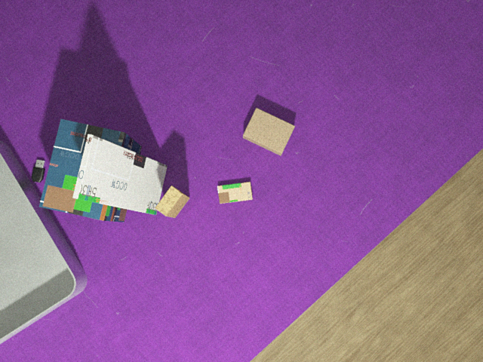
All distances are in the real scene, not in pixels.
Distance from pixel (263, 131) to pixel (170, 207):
19.2 cm
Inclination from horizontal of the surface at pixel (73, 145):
0 deg
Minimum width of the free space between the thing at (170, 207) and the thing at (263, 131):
12.7 cm
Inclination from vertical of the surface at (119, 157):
18 deg
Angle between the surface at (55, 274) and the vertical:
90 deg
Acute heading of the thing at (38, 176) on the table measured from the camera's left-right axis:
80 deg
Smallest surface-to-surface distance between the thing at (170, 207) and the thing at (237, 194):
4.5 cm
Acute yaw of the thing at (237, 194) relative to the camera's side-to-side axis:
7 deg
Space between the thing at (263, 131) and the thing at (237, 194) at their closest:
5.9 cm
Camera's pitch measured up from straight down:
5 deg
